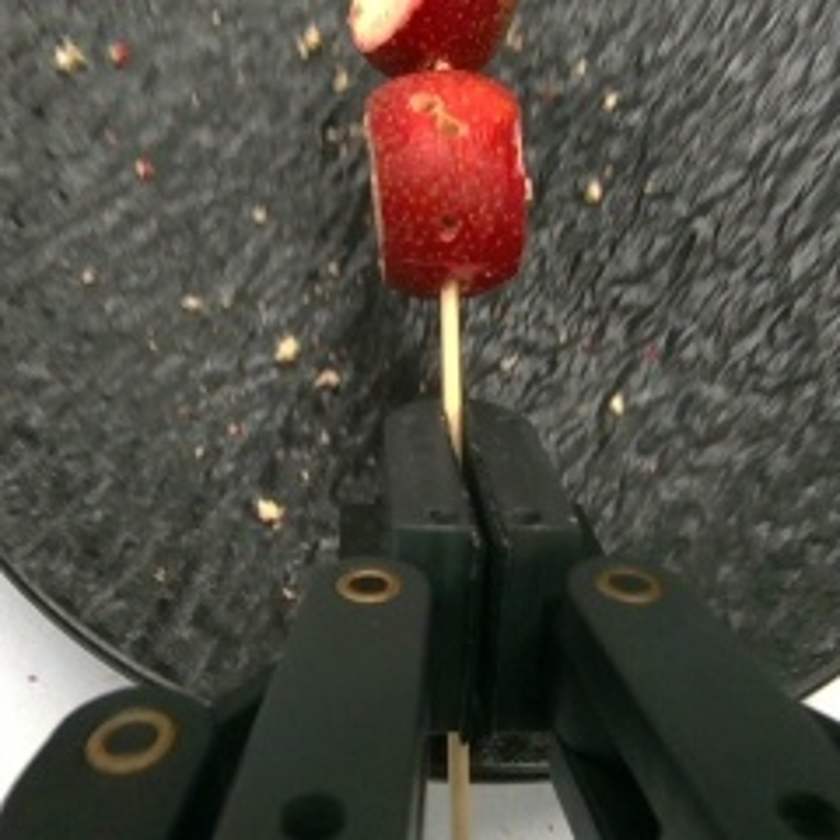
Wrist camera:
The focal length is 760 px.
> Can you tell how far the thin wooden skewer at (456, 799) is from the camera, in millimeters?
~89 mm
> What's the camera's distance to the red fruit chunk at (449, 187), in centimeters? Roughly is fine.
~9 cm
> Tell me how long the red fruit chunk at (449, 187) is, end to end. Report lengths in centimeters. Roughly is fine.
~3 cm
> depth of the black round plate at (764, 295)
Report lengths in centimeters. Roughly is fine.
~15 cm
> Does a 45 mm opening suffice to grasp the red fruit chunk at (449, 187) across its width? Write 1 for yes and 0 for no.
1
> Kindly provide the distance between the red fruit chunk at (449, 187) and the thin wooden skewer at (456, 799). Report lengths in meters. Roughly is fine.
~0.07 m
